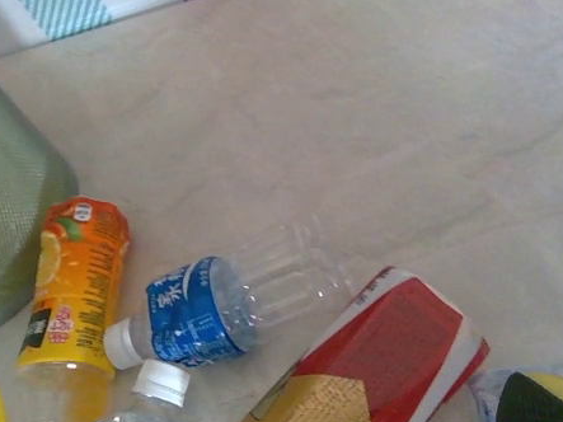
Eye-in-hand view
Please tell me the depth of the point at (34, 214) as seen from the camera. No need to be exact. 37cm
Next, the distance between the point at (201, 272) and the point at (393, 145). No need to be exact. 18cm
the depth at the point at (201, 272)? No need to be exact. 30cm
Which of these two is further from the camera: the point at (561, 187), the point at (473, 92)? the point at (473, 92)
